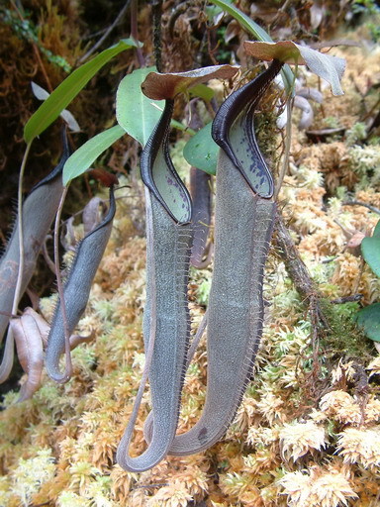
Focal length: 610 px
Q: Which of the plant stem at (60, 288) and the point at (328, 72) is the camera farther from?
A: plant stem at (60, 288)
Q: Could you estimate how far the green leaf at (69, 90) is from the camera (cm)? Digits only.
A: 36.8
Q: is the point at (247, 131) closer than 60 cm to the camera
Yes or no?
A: Yes
